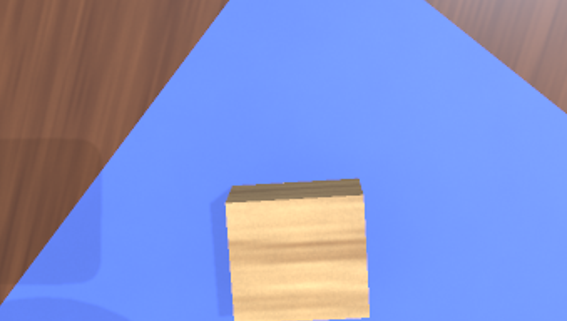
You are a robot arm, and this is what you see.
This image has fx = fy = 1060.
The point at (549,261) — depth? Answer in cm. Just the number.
30.9

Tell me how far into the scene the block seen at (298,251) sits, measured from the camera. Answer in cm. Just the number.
28.3

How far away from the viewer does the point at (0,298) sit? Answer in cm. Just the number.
31.6

